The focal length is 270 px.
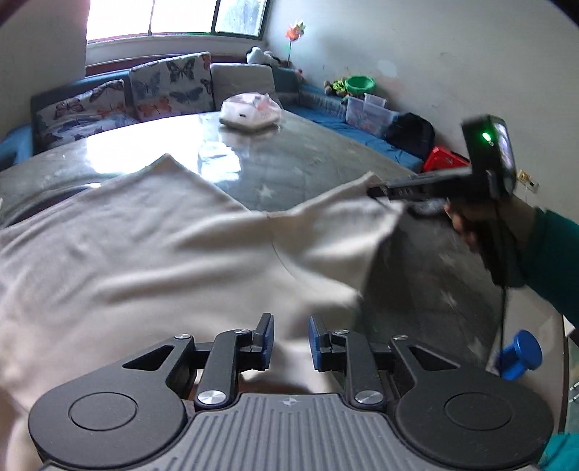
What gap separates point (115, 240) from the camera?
0.688ft

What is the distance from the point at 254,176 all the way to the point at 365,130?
6.297ft

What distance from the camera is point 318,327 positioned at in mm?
120

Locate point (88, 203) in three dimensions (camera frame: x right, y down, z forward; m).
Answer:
(-0.233, -0.059, 0.240)

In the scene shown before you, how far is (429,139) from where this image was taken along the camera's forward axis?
1681 millimetres

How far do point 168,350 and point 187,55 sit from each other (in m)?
2.045

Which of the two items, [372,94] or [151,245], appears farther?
[372,94]

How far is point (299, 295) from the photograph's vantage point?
193 millimetres

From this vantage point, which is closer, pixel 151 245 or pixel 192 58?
pixel 151 245

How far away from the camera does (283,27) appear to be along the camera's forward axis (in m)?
2.198

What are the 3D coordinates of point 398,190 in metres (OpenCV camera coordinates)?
(0.112, -0.067, 0.261)

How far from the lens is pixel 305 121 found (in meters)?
0.622

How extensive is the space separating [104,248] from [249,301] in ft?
0.478

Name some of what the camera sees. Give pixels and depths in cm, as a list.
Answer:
- quilted grey counter [325,170]: 39.9 cm
- pale T-shirt [137,253]: 20.3 cm

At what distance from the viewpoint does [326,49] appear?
2028 mm

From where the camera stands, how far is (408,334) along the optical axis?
19.6 cm

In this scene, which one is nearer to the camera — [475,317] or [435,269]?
[475,317]

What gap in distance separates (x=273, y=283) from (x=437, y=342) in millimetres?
145
